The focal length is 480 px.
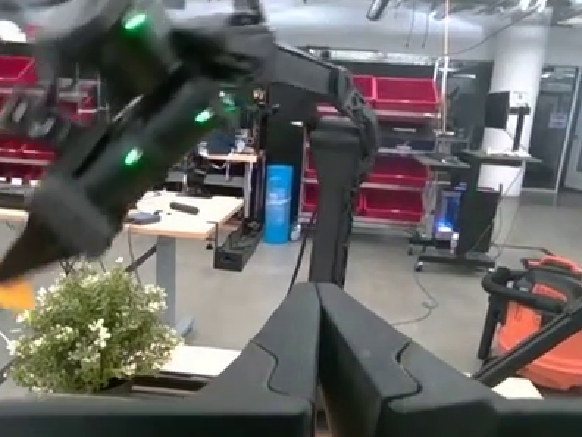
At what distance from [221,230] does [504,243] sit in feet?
9.486

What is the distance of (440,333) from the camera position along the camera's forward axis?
2894 mm

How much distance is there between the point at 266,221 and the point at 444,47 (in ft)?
8.317

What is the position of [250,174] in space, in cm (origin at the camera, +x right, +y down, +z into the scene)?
(-37.2, -40.1, 433.9)

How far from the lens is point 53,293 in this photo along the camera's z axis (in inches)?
21.94

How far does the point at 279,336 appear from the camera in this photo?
77 millimetres

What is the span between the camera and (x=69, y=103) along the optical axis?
0.326 m

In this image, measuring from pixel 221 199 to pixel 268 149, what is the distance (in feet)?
6.936

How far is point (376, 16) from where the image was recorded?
4897 millimetres

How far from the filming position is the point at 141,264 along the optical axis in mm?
3429

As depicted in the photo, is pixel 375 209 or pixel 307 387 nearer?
pixel 307 387

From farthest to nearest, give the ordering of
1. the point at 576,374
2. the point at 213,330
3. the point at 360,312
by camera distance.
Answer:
1. the point at 213,330
2. the point at 576,374
3. the point at 360,312

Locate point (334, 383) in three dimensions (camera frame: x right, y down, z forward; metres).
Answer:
(0.008, 0.030, 0.086)

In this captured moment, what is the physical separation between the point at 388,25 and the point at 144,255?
3.390 m

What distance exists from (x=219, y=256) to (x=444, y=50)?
149.66 inches

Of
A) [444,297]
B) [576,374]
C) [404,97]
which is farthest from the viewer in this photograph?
[404,97]

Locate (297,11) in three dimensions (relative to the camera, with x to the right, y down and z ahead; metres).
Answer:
(0.064, -2.140, 4.936)

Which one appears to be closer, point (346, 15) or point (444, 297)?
point (444, 297)

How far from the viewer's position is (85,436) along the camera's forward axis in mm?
33

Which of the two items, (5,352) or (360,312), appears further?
(5,352)

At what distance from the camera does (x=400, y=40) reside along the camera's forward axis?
16.246 feet

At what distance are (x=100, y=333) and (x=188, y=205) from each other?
5.822ft

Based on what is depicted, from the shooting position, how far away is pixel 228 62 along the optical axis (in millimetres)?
357
